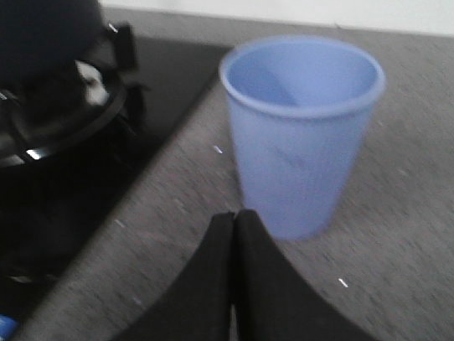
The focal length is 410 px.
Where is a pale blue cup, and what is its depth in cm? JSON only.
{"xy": [304, 93], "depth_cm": 25.3}
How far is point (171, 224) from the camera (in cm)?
26.8
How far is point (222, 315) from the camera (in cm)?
6.7
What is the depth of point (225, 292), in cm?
7.6
